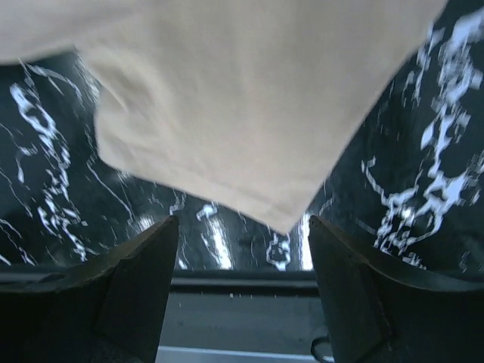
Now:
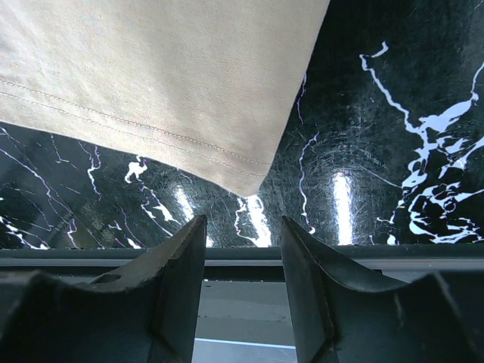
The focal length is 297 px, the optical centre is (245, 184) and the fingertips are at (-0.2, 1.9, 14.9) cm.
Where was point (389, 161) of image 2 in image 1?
[371, 218]
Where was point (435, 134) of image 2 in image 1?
[397, 204]
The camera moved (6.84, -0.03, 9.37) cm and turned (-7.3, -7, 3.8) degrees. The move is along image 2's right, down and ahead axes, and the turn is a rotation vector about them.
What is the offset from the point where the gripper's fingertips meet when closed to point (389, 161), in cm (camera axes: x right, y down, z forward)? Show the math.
Match in image 1: (371, 218)
Lens distortion: small
With the camera's turn undone = (371, 218) rotated by (7.3, 7, -3.8) degrees = (417, 171)
Shift in x = 417 - 389 = 28 px
Pixels from centre = 417 - 245 = 172 px
Depth = (focal length * move right - pixels from centre * move ahead) / shift = (297 * 6.84 - 172 * 9.37) / 28 = (2031.48 - 1611.64) / 28 = 419.84 / 28 = 15.0 cm
Right of the camera = (x - centre x) * depth / focal length = (389 - 245) * 15.0 / 297 = 7.3 cm
Down from the camera = (y - centre y) * depth / focal length = (161 - 184) * 15.0 / 297 = -1.2 cm
Offset = (right, down, depth) - fingertips = (7.3, -1.2, 15.0) - (-0.2, 1.9, 14.9) = (7.5, -3.1, 0.1) cm
Between the fingers? no
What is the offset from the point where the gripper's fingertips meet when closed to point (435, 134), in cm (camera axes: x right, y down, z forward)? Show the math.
Match in image 1: (397, 204)
Lens distortion: small
With the camera's turn undone = (397, 204) rotated by (7.3, 7, -3.8) degrees = (446, 154)
Shift in y = 154 - 134 = 20 px
Pixels from centre = 154 - 184 = -30 px
Depth = (focal length * move down - pixels from centre * move ahead) / shift = (297 * (-0.03) - (-30) * 9.37) / 20 = (-8.91 - (-281.1)) / 20 = 272.19 / 20 = 13.6 cm
Right of the camera = (x - centre x) * depth / focal length = (435 - 245) * 13.6 / 297 = 8.7 cm
Down from the camera = (y - centre y) * depth / focal length = (134 - 184) * 13.6 / 297 = -2.3 cm
Offset = (right, down, depth) - fingertips = (8.7, -2.3, 13.6) - (-0.2, 1.9, 14.9) = (8.9, -4.2, -1.3) cm
Between the fingers? no
